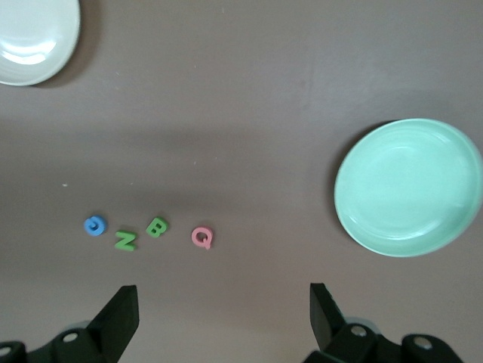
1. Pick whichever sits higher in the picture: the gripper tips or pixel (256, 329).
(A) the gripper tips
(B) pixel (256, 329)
(A) the gripper tips
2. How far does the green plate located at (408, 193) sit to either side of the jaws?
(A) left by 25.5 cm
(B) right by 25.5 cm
(B) right by 25.5 cm
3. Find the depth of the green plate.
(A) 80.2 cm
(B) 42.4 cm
(B) 42.4 cm
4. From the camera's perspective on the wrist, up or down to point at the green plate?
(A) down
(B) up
(B) up
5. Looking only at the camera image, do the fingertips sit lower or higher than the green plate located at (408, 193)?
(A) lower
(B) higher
(A) lower
